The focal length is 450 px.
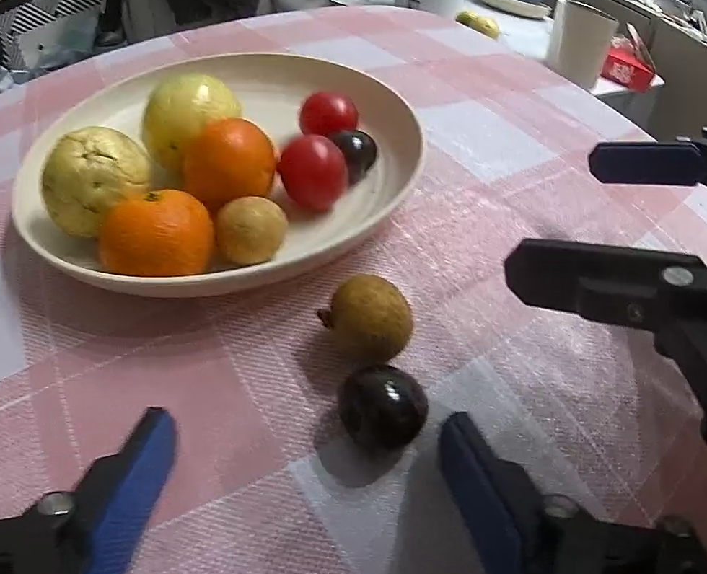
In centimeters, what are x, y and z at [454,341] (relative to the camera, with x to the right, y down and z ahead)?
(4.0, 2.1, 17.2)

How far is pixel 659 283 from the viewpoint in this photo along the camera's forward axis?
8.0 centimetres

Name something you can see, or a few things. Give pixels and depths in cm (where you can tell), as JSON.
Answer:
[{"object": "cup", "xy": [581, 40], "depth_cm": 58.8}, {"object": "loose dark plum", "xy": [381, 407], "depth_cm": 13.0}, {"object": "cream oval plate", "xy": [389, 184]}, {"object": "loose brown longan", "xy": [371, 319], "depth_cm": 14.6}]

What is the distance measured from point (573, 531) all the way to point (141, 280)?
0.478 ft

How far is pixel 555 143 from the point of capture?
293 millimetres

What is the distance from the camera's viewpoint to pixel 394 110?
0.242 meters

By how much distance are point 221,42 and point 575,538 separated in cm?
47.9

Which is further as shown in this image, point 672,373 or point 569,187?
point 569,187

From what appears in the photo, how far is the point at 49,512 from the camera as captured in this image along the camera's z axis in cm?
6.0

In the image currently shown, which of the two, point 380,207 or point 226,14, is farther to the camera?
point 226,14

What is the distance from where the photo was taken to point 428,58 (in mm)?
383

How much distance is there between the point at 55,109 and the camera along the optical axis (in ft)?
0.971

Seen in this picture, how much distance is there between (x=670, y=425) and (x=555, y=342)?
0.216 ft

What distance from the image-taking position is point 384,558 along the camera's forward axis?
0.118 meters

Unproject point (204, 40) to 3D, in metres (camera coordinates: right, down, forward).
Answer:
(-0.150, -0.264, 0.399)

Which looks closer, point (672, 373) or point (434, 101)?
point (672, 373)

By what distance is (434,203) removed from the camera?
0.230 m

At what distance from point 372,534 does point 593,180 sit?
259 millimetres
